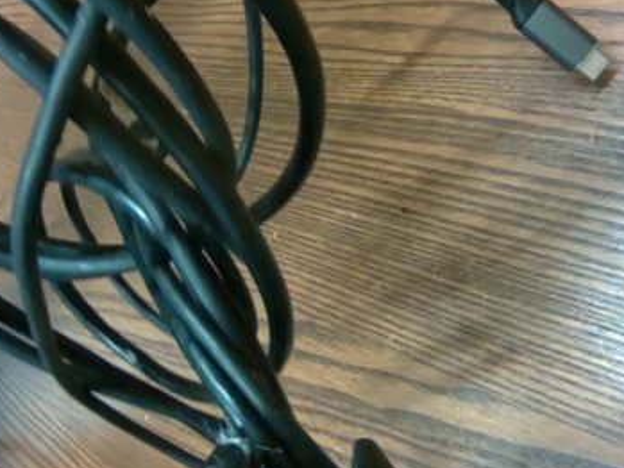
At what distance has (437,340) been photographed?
20.4 cm

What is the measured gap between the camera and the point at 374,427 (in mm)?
215

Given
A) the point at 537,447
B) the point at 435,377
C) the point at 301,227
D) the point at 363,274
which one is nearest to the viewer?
the point at 537,447

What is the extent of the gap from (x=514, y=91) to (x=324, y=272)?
0.10 meters

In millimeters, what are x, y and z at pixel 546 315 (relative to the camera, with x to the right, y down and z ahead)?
(74, 26, 181)

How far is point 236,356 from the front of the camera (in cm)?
9.7

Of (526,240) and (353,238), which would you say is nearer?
(526,240)

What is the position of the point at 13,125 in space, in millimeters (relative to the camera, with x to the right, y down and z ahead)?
(-232, -84, 451)

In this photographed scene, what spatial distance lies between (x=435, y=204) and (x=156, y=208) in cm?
13.9

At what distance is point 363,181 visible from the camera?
233 mm

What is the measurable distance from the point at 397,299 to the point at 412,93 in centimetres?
7.9

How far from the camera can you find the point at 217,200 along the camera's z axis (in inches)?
3.55

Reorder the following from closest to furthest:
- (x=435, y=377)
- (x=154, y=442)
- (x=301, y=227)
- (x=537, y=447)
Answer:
(x=537, y=447) → (x=435, y=377) → (x=301, y=227) → (x=154, y=442)

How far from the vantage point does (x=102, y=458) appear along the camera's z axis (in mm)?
322

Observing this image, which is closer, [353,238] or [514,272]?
[514,272]

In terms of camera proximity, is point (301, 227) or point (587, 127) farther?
point (301, 227)

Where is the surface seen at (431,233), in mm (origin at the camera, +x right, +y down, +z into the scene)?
(43, 0, 210)

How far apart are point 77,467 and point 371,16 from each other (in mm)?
296

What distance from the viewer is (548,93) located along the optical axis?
0.626ft

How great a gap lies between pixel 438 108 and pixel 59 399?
291 millimetres

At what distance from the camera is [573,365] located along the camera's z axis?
0.17 metres

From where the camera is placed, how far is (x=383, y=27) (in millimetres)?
237

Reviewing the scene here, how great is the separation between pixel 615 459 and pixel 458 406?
50mm
